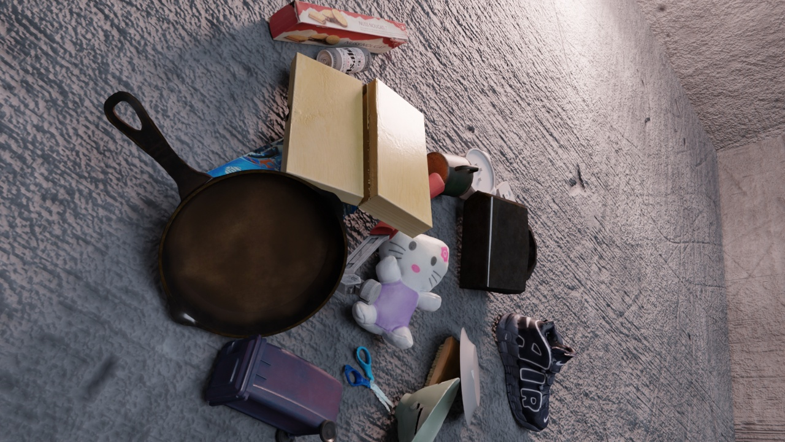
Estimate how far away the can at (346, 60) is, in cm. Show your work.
Opposite edges: (315, 59), (371, 59)
True span parallel to the image plane ≈ 9.9 cm
Apparent span = 371 - 315 = 56 px
Focal length ≈ 560 px
Depth = focal length · true span / apparent span = 560 · 9.9 / 56 = 99.0 cm
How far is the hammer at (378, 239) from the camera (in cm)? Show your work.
Opposite edges: (437, 173), (360, 299)
True span parallel to the image plane ≈ 24.4 cm
Apparent span = √((437 - 360)² + (299 - 173)²) = 148 px
Depth = focal length · true span / apparent span = 560 · 24.4 / 148 = 92.3 cm
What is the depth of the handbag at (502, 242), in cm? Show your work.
Opposite edges: (498, 196), (498, 293)
True span parallel to the image plane ≈ 20.4 cm
Apparent span = 293 - 196 = 97 px
Depth = focal length · true span / apparent span = 560 · 20.4 / 97 = 117.8 cm
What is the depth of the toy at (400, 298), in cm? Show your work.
Opposite edges: (435, 238), (387, 342)
True span parallel to the image plane ≈ 19.3 cm
Apparent span = √((435 - 387)² + (342 - 238)²) = 115 px
Depth = focal length · true span / apparent span = 560 · 19.3 / 115 = 94.0 cm
